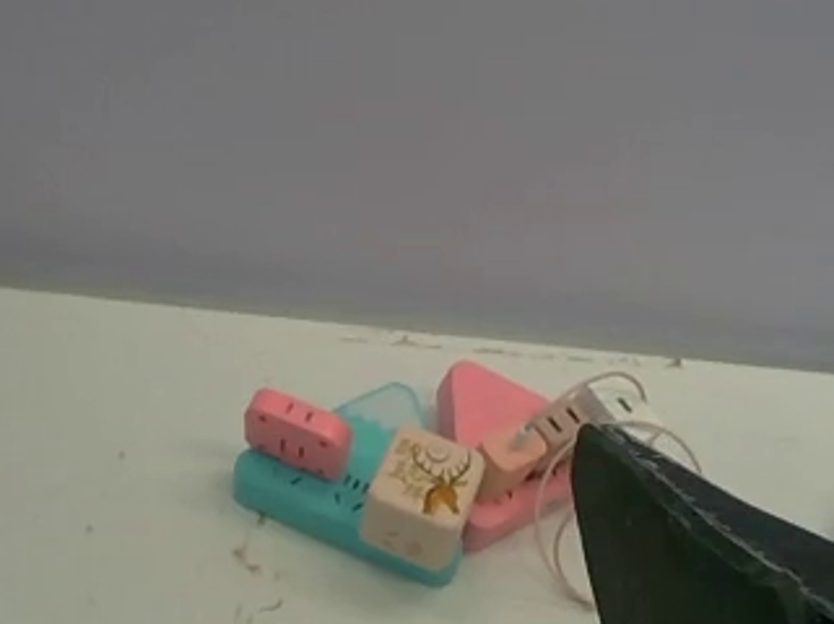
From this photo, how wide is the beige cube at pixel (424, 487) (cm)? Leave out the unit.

5.4

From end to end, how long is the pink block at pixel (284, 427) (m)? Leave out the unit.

0.066

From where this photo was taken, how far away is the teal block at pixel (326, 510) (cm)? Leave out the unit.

61.8

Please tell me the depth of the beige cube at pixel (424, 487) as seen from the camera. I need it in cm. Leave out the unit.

56.8

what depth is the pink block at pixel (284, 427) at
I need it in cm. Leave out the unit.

60.3

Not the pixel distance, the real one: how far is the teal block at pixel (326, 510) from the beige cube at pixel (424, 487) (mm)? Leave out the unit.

79

